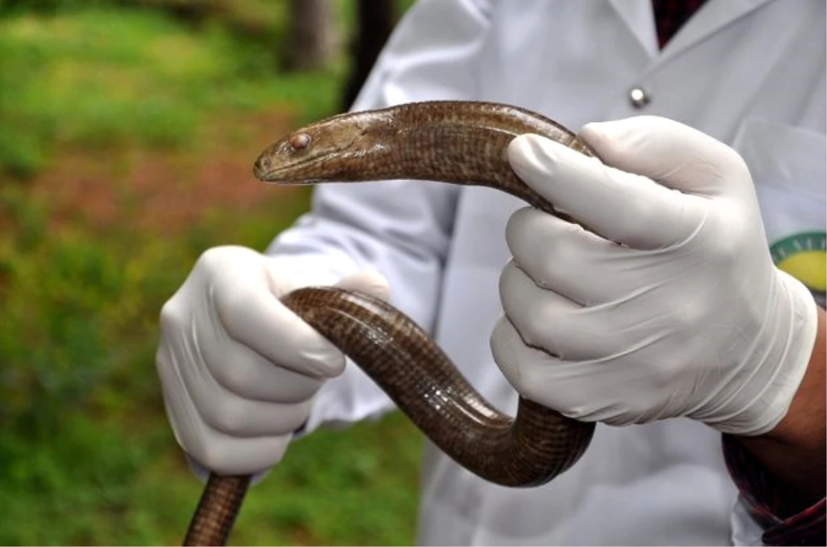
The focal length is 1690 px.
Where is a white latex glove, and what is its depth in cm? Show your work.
Position in the image: (650, 285)
Opposite edges: (521, 136), (774, 425)
Size in the image = √((774 − 521)² + (425 − 136)²) = 384 px
True size ≈ 15.5 cm
Depth = focal length × true size / size in the image = 1690 × 15.5 / 384 = 68.2 cm
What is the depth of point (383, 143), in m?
0.712
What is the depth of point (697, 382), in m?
0.697
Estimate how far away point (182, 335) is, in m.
0.859
